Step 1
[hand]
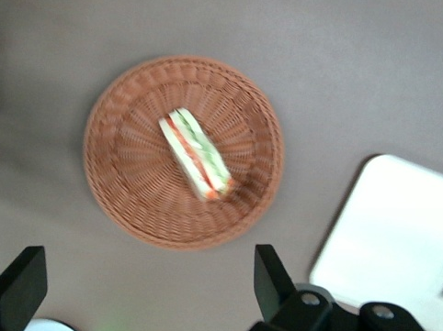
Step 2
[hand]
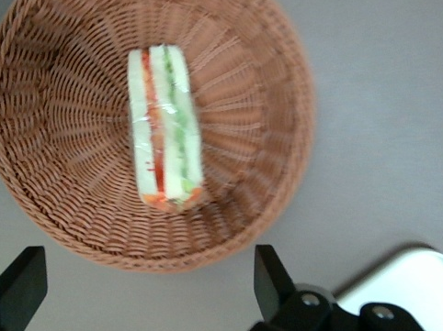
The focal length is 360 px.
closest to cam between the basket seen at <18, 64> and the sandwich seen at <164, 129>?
the sandwich

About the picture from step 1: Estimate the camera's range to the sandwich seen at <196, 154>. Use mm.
490 millimeters

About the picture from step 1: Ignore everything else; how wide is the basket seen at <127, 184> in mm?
292 millimeters

